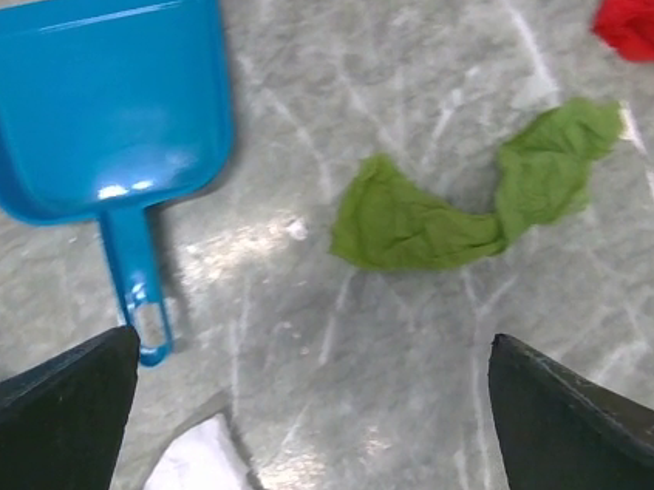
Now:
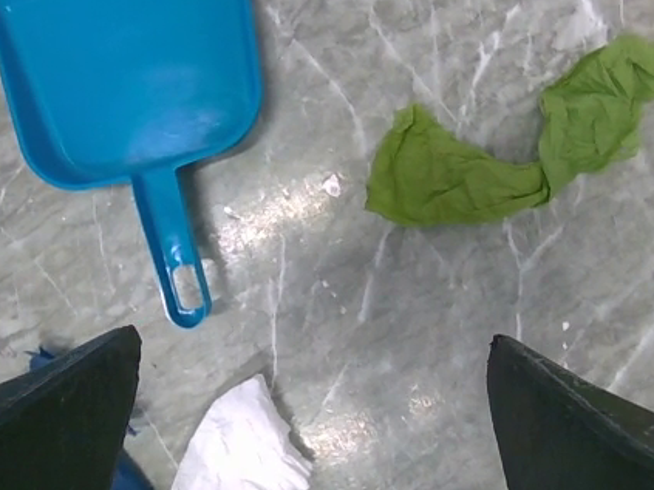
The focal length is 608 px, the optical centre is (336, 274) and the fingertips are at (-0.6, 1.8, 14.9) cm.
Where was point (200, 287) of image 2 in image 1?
[162, 325]
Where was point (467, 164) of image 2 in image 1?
[428, 213]
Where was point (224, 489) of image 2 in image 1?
out of view
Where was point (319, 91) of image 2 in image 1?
[287, 138]
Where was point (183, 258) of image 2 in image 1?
[146, 296]
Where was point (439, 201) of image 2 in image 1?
[401, 248]
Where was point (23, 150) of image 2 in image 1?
out of view
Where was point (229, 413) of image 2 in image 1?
[187, 453]
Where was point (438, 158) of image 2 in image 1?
[401, 206]
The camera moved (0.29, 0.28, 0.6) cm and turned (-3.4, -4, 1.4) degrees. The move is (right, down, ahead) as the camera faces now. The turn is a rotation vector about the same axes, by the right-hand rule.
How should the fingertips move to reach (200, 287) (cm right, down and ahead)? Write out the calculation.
Same point in image 1: (162, 325)
Lens distortion: small
With the camera's turn undone = (162, 325) rotated by (3.4, 4, -1.4) degrees = (208, 292)
Shift in x = 208 - 200 = 8 px, too small to triangulate
Estimated depth ≈ 27.9 cm
Right of the camera = (x - centre x) * depth / focal length = (200 - 336) * 27.9 / 608 = -6.2 cm
Down from the camera = (y - centre y) * depth / focal length = (287 - 274) * 27.9 / 608 = 0.6 cm
From the fingertips = (right, down, depth) - fingertips = (-6.2, 0.6, 27.9) - (-0.6, 1.8, 14.9) = (-5.6, -1.2, 13.0) cm
Would the fingertips close on that exact spot? no
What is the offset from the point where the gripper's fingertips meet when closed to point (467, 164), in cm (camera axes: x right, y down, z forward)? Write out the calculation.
Same point in image 1: (428, 213)
Lens distortion: small
With the camera's turn undone = (428, 213) rotated by (3.4, 4, -1.4) degrees = (471, 172)
Shift in y = 172 - 164 = 8 px, too small to triangulate
Estimated depth ≈ 27.1 cm
Right of the camera = (x - centre x) * depth / focal length = (467 - 336) * 27.1 / 608 = 5.8 cm
Down from the camera = (y - centre y) * depth / focal length = (164 - 274) * 27.1 / 608 = -4.9 cm
From the fingertips = (right, down, depth) - fingertips = (5.8, -4.9, 27.1) - (-0.6, 1.8, 14.9) = (6.4, -6.7, 12.2) cm
Would the fingertips close on that exact spot? no
